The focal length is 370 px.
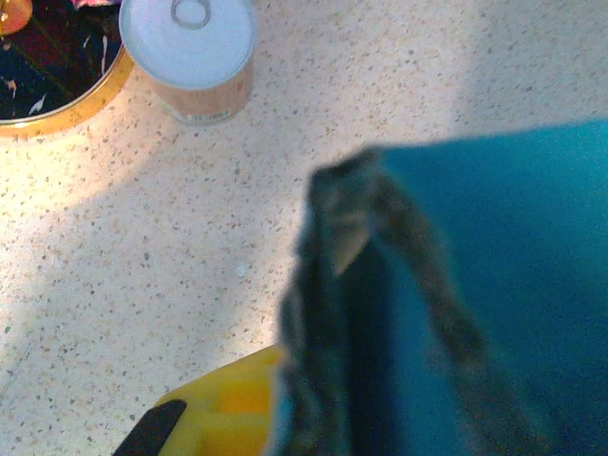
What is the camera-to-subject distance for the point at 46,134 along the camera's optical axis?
9.78 inches

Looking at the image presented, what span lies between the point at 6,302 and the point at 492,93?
1.283 ft

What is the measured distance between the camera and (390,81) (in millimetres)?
293

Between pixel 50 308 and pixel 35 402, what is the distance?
59 mm

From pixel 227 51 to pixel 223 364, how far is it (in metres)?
0.20

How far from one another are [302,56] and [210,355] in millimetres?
230

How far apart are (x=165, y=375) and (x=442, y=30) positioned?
340 mm

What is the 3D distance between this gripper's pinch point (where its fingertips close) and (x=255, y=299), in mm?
172

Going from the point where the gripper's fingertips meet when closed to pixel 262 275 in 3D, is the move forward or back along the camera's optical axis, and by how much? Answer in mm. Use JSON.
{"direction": "forward", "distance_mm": 169}

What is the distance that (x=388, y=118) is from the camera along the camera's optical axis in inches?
11.40

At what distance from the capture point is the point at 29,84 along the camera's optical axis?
0.755 ft

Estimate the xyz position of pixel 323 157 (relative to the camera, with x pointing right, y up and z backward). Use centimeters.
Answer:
(1.5, 5.3, -27.8)

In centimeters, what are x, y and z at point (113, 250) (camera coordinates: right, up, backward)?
(-12.9, -1.5, -24.8)

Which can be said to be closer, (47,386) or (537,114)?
(47,386)

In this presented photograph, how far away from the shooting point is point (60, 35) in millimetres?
236

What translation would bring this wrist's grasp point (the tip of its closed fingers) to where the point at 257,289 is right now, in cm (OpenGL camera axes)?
(-3.4, -0.9, -16.8)

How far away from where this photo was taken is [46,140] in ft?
0.81

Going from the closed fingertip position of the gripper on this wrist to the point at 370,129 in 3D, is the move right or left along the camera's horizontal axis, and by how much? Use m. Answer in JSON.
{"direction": "right", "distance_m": 0.050}

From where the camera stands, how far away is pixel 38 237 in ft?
0.79

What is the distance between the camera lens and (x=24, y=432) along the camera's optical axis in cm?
23.0

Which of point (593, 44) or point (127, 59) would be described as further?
point (593, 44)

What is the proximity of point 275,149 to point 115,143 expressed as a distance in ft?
0.37

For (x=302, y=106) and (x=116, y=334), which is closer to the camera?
(x=116, y=334)

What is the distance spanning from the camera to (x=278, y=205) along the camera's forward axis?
0.27 m

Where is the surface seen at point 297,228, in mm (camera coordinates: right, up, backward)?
(-4, -1, -270)
